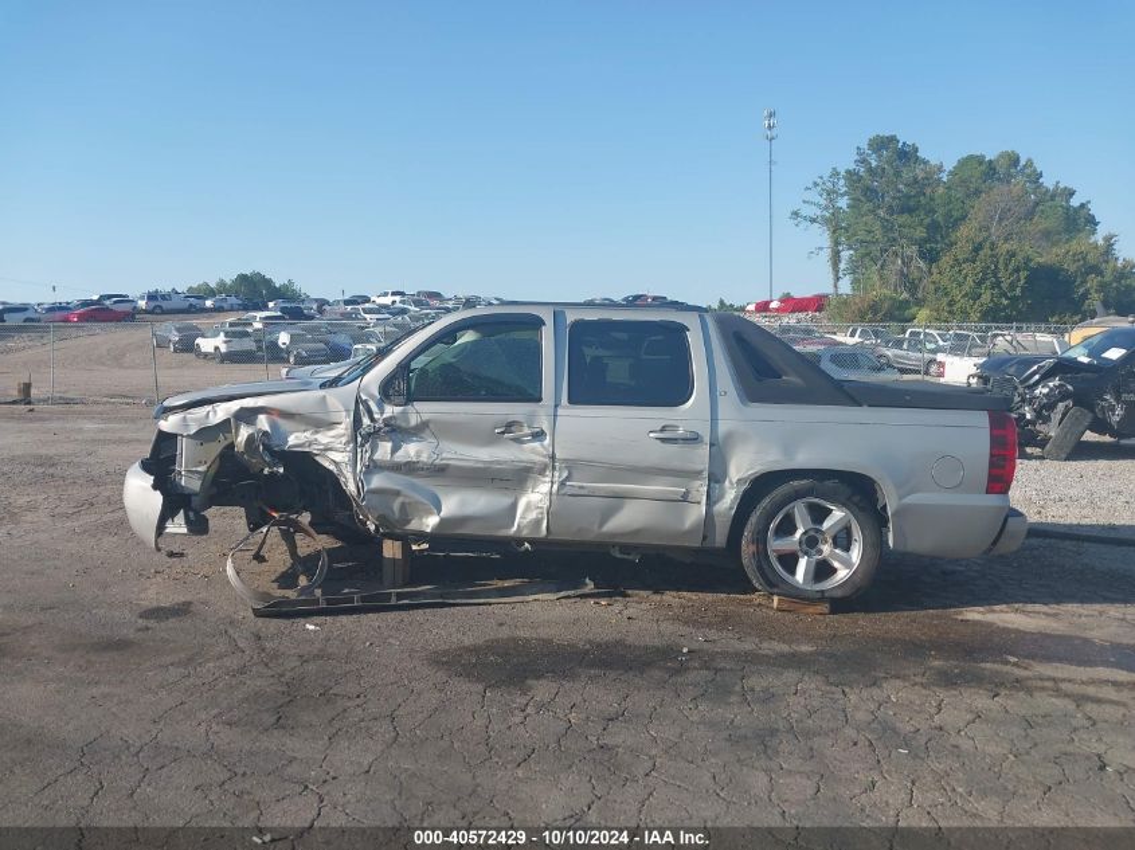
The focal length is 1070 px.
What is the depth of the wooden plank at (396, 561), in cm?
672.7
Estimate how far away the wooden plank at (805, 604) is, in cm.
639.1
